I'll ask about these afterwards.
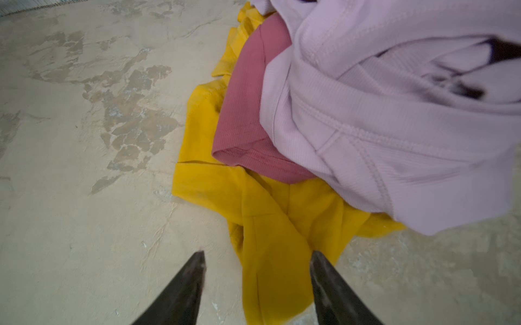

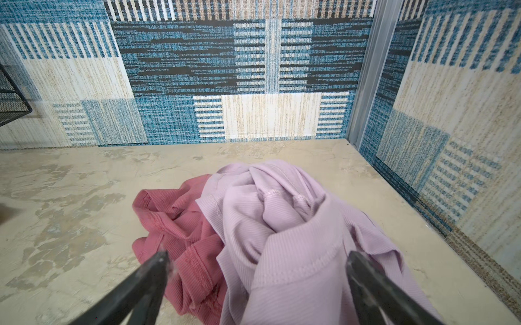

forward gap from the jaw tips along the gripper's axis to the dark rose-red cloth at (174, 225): 8.5cm
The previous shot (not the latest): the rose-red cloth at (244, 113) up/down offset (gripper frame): 4.9cm up
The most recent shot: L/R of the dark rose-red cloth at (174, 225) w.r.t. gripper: left
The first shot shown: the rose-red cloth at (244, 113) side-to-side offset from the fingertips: 0.9cm left
